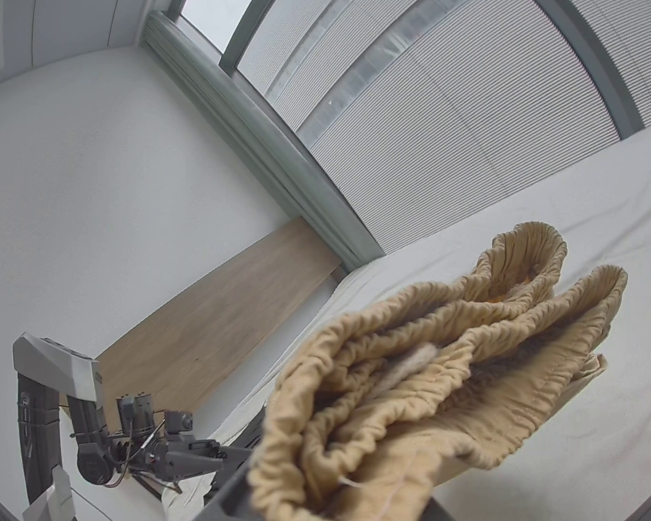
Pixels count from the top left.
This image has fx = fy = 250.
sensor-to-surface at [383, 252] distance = 1402 mm
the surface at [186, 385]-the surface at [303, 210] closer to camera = The surface at [186, 385]
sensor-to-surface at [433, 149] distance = 1101 mm
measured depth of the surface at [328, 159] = 1434 mm
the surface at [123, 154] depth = 1059 mm
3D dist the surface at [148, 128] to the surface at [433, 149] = 1549 mm
